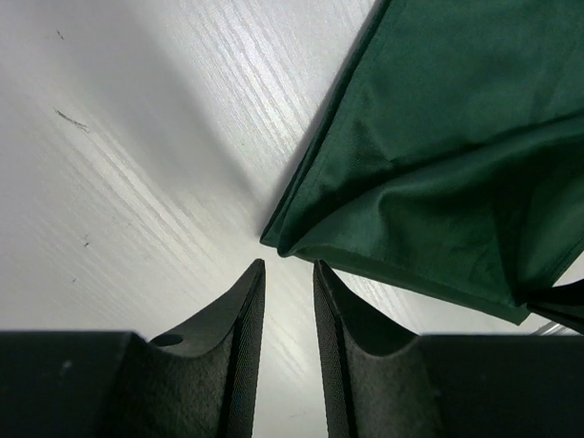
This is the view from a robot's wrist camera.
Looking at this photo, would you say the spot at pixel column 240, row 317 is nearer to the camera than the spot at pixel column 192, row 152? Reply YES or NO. YES
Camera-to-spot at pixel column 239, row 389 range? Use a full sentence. The distance between the camera and the spot at pixel column 239, row 389 comes out to 7.4 cm.
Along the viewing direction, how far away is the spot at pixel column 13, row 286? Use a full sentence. The spot at pixel column 13, row 286 is at a depth of 16.6 cm.
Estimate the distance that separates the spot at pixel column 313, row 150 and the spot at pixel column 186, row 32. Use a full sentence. The straight-line distance between the spot at pixel column 313, row 150 and the spot at pixel column 186, row 32 is 7.2 cm.
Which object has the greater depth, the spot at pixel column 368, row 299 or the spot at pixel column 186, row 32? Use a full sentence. Between the spot at pixel column 368, row 299 and the spot at pixel column 186, row 32, the greater distance from the camera belongs to the spot at pixel column 368, row 299.
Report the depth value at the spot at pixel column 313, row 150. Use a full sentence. In this image, the depth of the spot at pixel column 313, row 150 is roughly 17.7 cm.
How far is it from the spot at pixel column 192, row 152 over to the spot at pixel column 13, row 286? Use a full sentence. The segment joining the spot at pixel column 192, row 152 and the spot at pixel column 13, row 286 has a length of 10.0 cm.
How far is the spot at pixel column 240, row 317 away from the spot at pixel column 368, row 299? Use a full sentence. The spot at pixel column 240, row 317 and the spot at pixel column 368, row 299 sit about 16.6 cm from each other.
